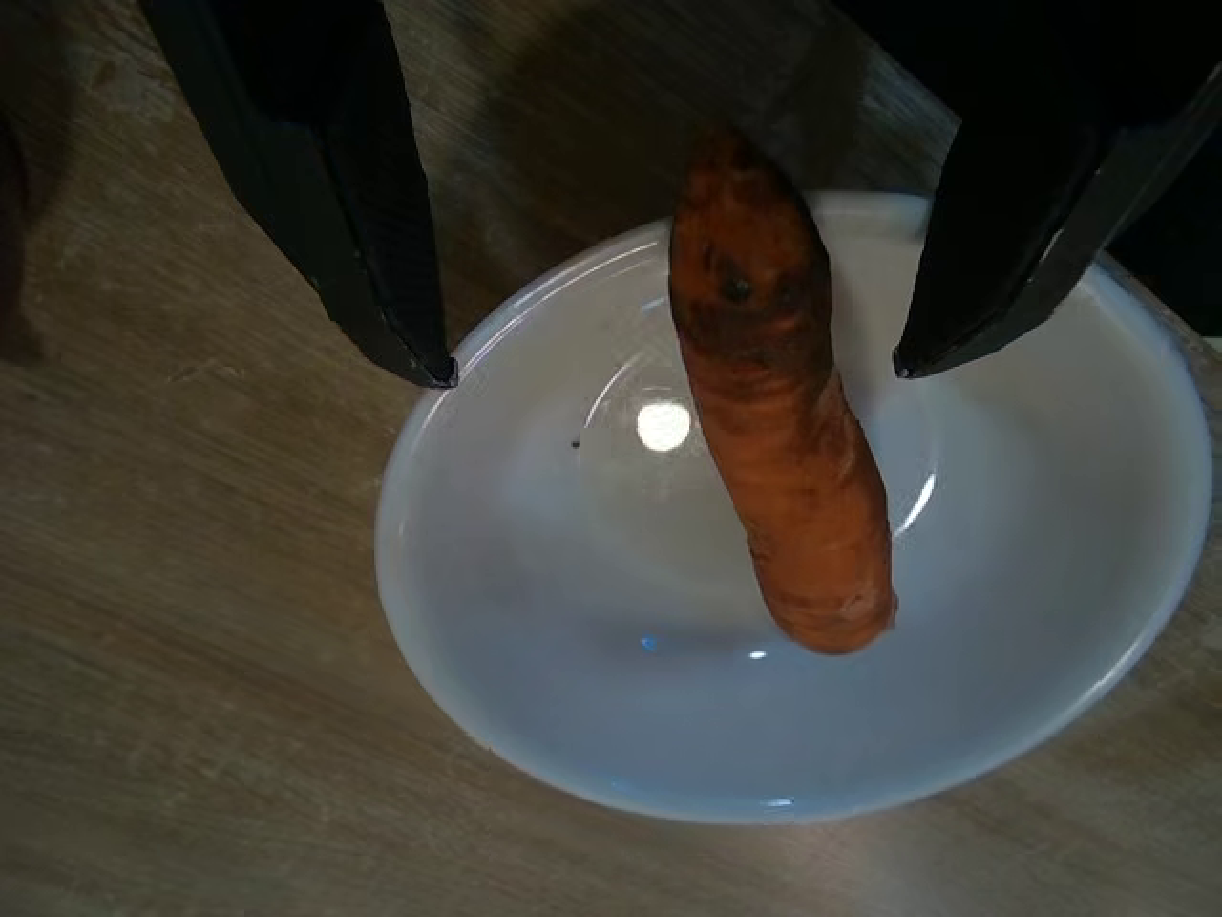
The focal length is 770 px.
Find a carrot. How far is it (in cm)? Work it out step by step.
Location: (783, 440)
Opposite edges: (697, 412), (838, 378)
Span in pixels = sqrt((838 - 697)^2 + (412 - 378)^2) = 145 px
Real span: about 2.2 cm
Depth = focal length * real span / span in pixels = 770 * 2.2 / 145 = 11.7 cm
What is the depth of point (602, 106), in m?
0.144
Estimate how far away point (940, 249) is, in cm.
9.2
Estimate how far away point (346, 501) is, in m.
0.199
